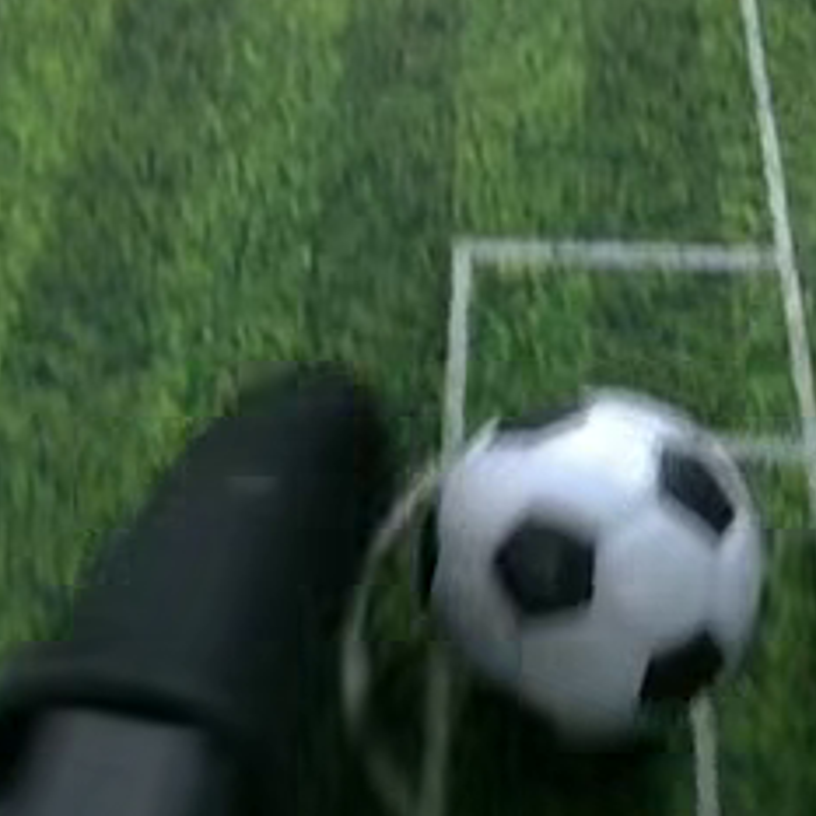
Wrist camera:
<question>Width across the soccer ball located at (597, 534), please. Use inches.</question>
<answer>0.9 inches</answer>
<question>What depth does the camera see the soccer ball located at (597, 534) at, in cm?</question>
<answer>8.9 centimeters</answer>
